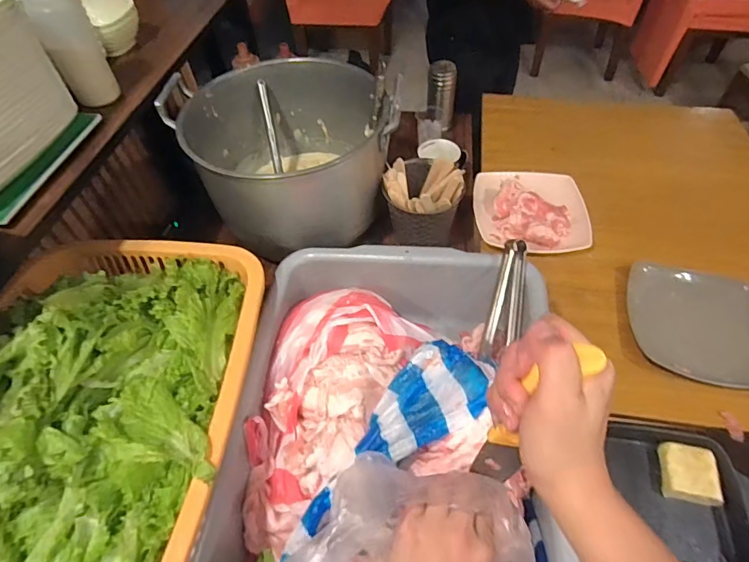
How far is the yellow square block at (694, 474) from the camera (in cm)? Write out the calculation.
Opposite edges: (660, 474), (719, 474)
Real span ≈ 7.4 cm
Span in pixels = 719 - 660 = 59 px
Focal length ≈ 460 px
Depth = focal length * real span / span in pixels = 460 * 7.4 / 59 = 57.7 cm
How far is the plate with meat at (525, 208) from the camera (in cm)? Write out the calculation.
Opposite edges: (474, 212), (589, 213)
Real span ≈ 21.9 cm
Span in pixels = sqrt((589 - 474)^2 + (213 - 212)^2) = 115 px
Depth = focal length * real span / span in pixels = 460 * 21.9 / 115 = 87.6 cm
